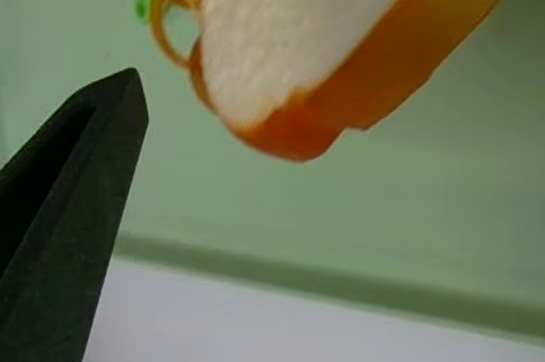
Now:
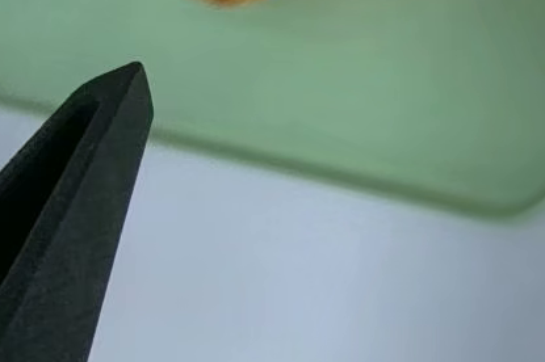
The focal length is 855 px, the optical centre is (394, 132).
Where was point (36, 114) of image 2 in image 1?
hidden
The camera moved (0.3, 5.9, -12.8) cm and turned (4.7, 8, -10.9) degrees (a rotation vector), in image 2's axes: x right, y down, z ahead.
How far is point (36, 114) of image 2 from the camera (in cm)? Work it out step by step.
Same point in image 1: hidden, so can't triangulate
Estimated depth ≈ 49.6 cm
